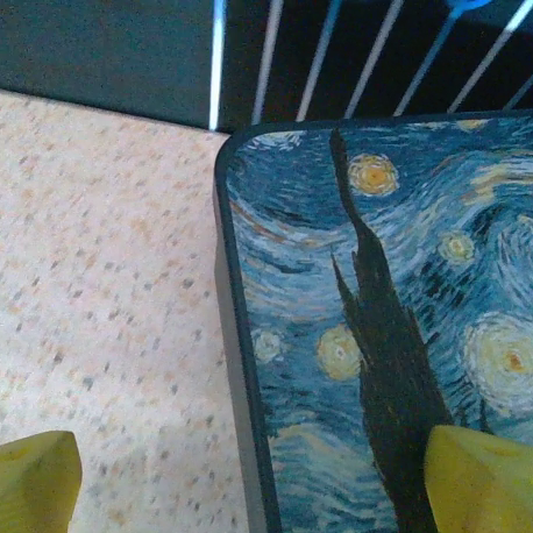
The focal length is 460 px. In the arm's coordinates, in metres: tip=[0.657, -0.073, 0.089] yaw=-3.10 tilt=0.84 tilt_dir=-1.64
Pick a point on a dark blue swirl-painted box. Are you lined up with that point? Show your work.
Dark blue swirl-painted box: pixel (428, 290)
Where the gripper would land, going straight down: (250, 453)
Error right in the picture: about 0.040 m
Error up in the picture: about 0.034 m
Picture right, in the arm's axes = (cos(yaw), sin(yaw)) = (cos(-3.10), sin(-3.10)) = (-0.999, -0.042)
Picture up, in the arm's axes = (-sin(yaw), cos(yaw)) = (0.042, -0.999)
Move = error right * picture right + error up * picture up = 0.040 * (-0.999, -0.042) + 0.034 * (0.042, -0.999) = (-0.039, -0.036) m
Goal = tip + move = (0.657, -0.073) + (-0.039, -0.036) = (0.618, -0.109) m
Length of the move = sqrt((-0.039)^2 + (-0.036)^2) = 0.053 m
Lined up (within 0.02 m)? 0.053 >= 0.02, so no
